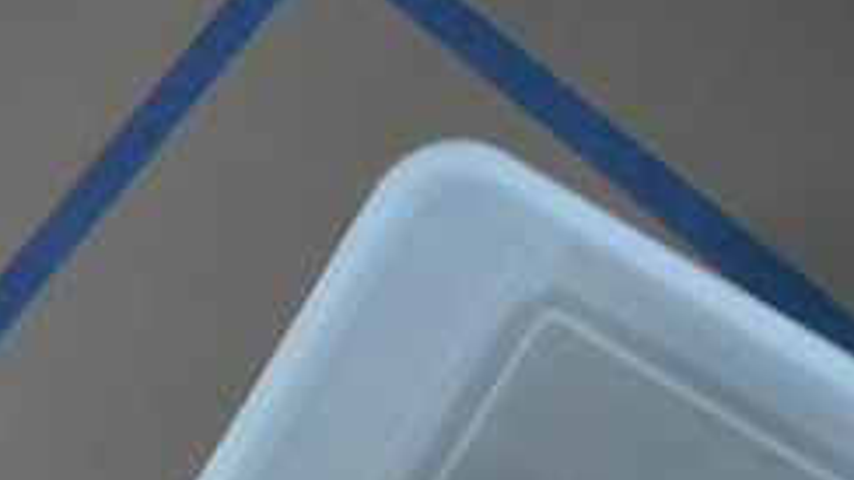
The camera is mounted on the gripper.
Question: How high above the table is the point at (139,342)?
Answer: 0.0 centimeters

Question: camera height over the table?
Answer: 33.7 centimeters

